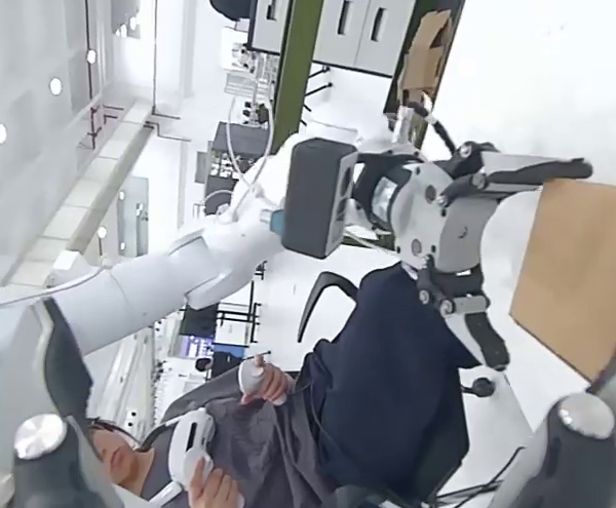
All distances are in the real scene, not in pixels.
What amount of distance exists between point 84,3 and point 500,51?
7.81 meters

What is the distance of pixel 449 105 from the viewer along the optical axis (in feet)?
1.91

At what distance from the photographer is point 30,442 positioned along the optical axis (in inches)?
3.02

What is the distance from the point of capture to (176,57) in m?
6.74

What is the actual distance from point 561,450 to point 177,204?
21.161 feet

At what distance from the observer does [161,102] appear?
6.93 m

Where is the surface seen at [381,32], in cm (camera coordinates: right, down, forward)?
(23.5, -75.8, 165.9)

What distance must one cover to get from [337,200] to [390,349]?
0.55 metres

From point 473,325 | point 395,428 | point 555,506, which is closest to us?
point 555,506

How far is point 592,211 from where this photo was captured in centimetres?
21.7

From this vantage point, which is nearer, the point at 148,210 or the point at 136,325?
the point at 136,325

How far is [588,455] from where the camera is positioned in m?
0.07

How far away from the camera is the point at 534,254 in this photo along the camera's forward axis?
259mm

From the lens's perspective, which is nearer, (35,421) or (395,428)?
(35,421)

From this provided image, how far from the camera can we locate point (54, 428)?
78mm

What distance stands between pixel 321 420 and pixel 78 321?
1.694 feet

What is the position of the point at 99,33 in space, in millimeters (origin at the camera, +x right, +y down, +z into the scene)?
(-2978, -3103, 6909)

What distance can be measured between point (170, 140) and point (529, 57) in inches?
258.90

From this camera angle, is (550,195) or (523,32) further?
(523,32)

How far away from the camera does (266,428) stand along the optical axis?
1.00 metres

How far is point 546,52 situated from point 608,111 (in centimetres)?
10.2

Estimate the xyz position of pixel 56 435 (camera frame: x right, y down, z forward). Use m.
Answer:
(-0.040, 0.029, 0.077)

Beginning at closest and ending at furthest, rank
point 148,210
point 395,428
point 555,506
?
point 555,506 < point 395,428 < point 148,210
